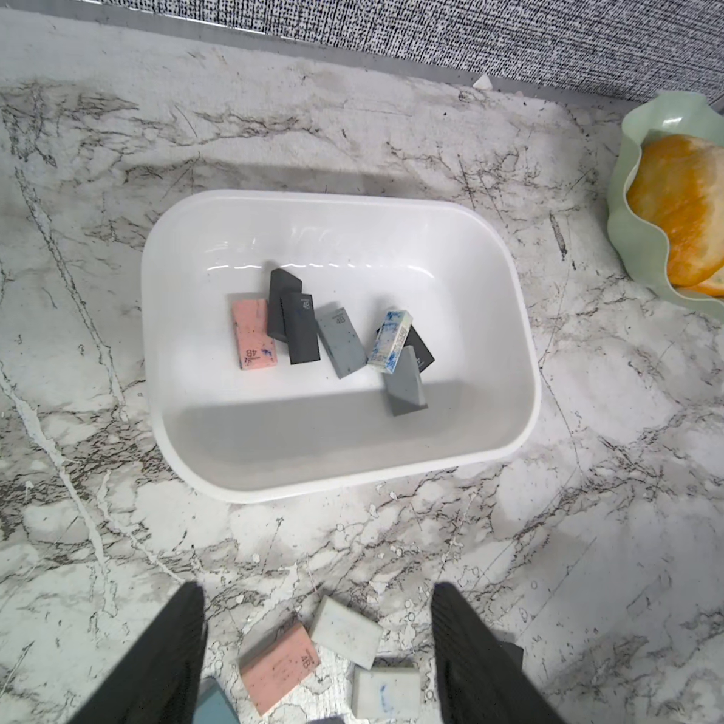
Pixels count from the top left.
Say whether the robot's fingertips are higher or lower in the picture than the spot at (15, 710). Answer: Higher.
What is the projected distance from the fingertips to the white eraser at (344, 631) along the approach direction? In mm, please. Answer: 95 mm.
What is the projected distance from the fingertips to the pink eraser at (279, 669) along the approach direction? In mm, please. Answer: 76 mm.
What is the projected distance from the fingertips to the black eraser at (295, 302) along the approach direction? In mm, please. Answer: 197 mm.
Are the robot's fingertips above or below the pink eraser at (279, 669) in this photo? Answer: Above.
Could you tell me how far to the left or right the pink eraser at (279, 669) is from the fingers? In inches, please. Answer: 0.7 in to the left.
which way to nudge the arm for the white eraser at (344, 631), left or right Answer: Right.
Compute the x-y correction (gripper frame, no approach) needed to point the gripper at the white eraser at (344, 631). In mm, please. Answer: 21 mm to the right, 161 mm down.
